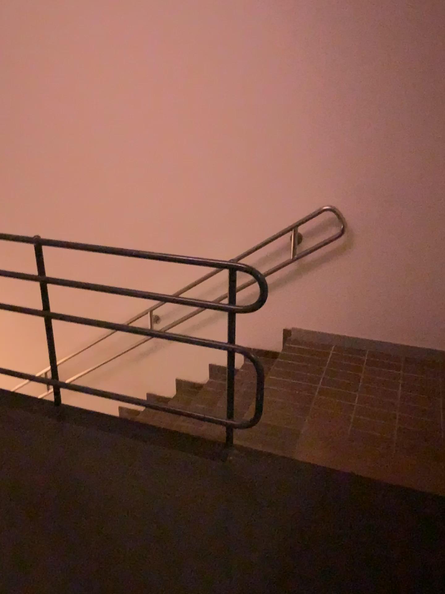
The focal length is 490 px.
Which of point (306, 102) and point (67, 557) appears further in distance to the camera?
point (306, 102)

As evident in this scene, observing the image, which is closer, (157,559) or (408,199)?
(157,559)

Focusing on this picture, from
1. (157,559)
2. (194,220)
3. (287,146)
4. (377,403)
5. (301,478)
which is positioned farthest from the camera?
(194,220)

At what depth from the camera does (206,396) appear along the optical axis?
3.29 m

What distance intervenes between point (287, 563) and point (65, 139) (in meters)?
2.89

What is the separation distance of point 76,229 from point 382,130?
2.19 m

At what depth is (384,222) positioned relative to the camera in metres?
2.80

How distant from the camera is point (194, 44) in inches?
112

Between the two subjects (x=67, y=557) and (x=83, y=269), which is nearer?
(x=67, y=557)

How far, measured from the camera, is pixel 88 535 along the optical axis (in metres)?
1.79

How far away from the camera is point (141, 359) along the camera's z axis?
3834 mm

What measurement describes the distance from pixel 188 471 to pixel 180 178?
5.99ft

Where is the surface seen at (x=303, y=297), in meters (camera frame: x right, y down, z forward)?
(0.53, 0.04, 3.17)

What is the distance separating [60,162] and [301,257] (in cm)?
180

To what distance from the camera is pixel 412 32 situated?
2436 mm

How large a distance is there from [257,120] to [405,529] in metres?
2.18

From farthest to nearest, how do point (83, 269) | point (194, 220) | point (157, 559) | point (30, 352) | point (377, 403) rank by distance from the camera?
point (30, 352)
point (83, 269)
point (194, 220)
point (377, 403)
point (157, 559)

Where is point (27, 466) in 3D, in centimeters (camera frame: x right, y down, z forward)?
(-84, 76, 213)

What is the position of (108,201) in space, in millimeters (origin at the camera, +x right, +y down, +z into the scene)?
(-781, -614, 3422)

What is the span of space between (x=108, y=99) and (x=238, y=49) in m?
0.91

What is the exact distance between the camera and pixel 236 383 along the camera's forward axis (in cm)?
211

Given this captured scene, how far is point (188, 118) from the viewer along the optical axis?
3006 millimetres

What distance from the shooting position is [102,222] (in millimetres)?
3518
